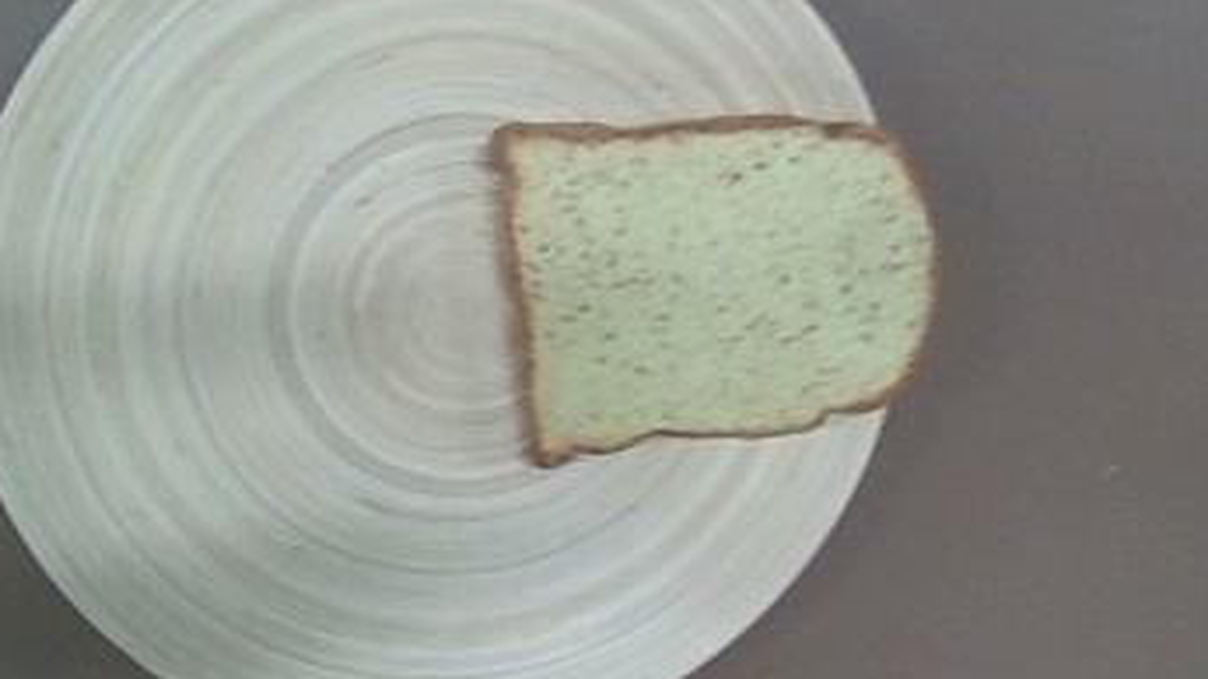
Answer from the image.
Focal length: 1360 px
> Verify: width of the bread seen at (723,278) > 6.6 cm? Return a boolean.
True
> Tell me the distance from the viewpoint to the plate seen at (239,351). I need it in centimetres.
44 cm
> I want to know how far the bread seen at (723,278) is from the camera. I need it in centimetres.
45 cm
